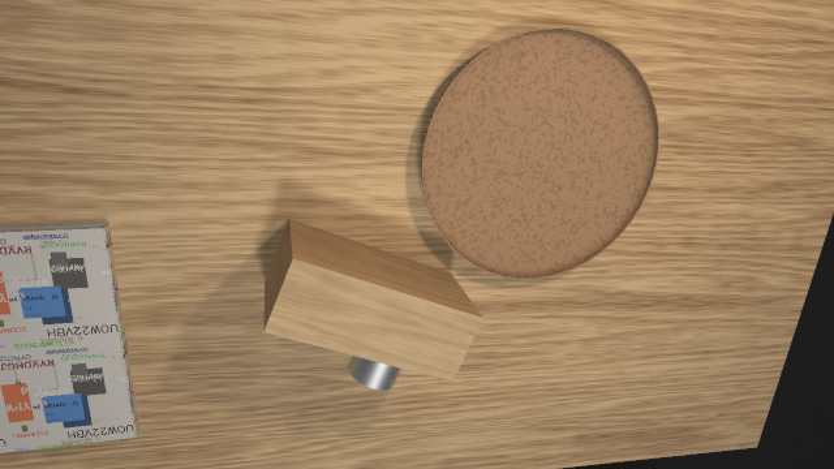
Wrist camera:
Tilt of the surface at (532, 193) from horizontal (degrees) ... 0
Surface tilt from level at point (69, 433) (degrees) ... 0
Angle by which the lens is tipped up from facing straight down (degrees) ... 24
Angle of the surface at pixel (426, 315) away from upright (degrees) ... 90
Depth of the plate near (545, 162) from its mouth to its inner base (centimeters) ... 1.6
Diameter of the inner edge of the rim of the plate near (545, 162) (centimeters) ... 22.2
